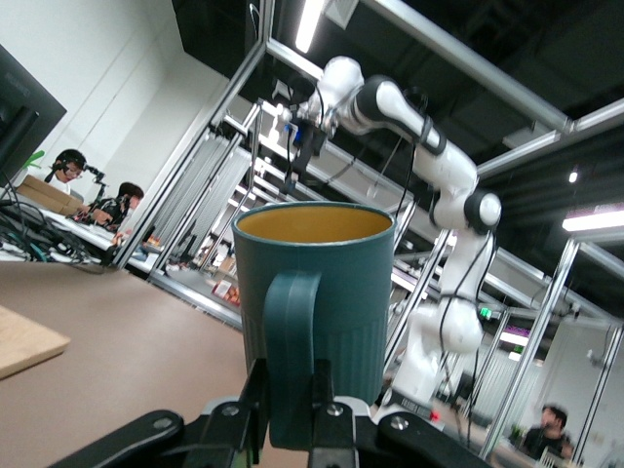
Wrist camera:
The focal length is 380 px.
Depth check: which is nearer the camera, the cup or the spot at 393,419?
spot at 393,419
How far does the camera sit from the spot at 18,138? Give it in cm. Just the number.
100.5
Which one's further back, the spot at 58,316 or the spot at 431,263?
spot at 431,263
